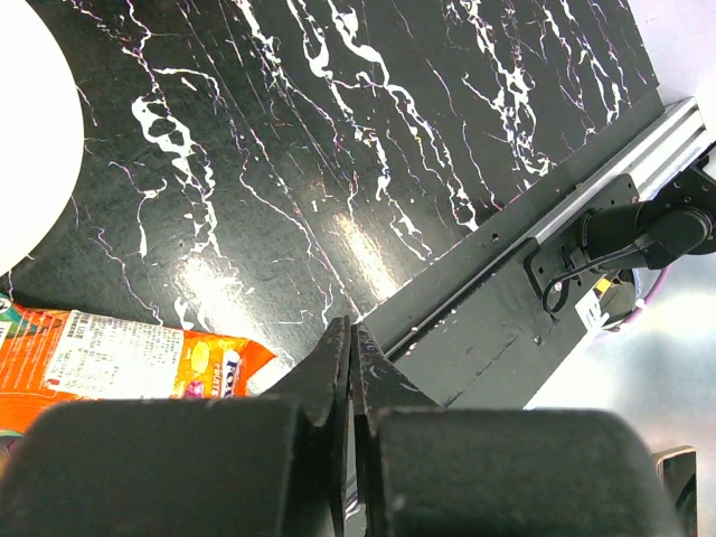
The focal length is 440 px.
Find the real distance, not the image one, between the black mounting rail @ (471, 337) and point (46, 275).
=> 30.7cm.
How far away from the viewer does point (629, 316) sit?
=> 47.6cm.
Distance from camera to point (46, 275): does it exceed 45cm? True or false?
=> False.
